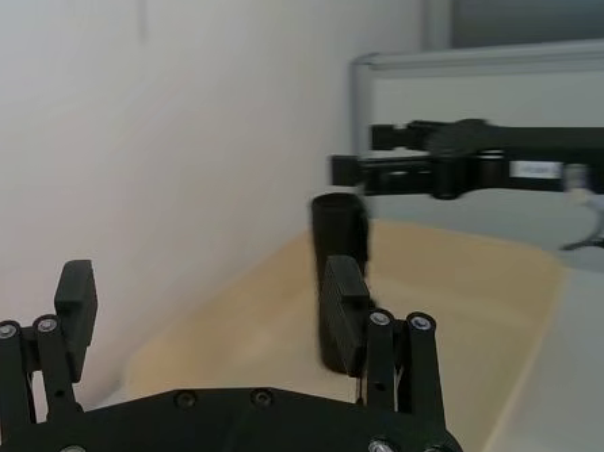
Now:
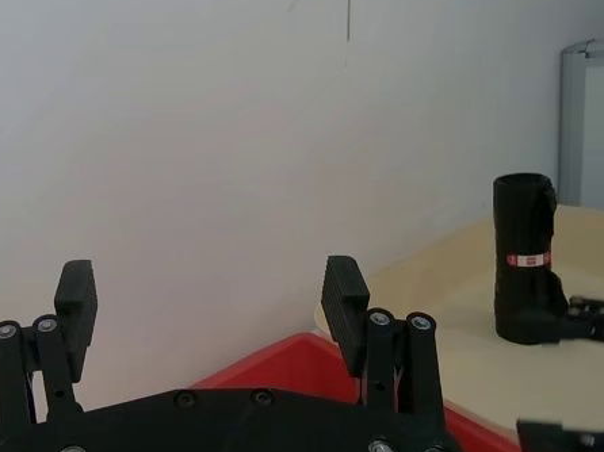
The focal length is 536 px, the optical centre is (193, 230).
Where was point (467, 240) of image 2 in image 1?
[284, 260]
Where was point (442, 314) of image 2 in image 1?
[265, 344]
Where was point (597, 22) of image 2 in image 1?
[377, 39]
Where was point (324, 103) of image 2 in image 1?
[122, 115]
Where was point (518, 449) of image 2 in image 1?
out of view
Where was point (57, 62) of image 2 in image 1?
out of view
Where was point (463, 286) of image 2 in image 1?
[283, 308]
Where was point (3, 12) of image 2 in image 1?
out of view
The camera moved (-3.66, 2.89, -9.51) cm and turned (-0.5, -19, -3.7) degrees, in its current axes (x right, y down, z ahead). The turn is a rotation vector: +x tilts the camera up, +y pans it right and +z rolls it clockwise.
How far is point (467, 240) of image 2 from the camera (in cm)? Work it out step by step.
Match in image 1: (284, 260)
Lens distortion: small
Corrected for the turn = (284, 260) rotated by (0.5, 19, 3.7) degrees = (483, 271)
Disparity in y = 271 - 240 = 31 px
Pixels from centre = 271 - 230 = 41 px
Depth = (focal length * move down - pixels from centre * move ahead) / disparity = (536 * 2.89 - 41 * (-9.51)) / 31 = (1549.04 - (-389.91)) / 31 = 1938.95 / 31 = 62.5 cm
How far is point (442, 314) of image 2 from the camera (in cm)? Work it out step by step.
Match in image 1: (265, 344)
Lens distortion: small
Corrected for the turn = (265, 344) rotated by (0.5, 19, 3.7) degrees = (453, 362)
Disparity in y = 362 - 314 = 48 px
Pixels from centre = 362 - 230 = 132 px
Depth = (focal length * move down - pixels from centre * move ahead) / disparity = (536 * 2.89 - 132 * (-9.51)) / 48 = (1549.04 - (-1255.32)) / 48 = 2804.36 / 48 = 58.4 cm
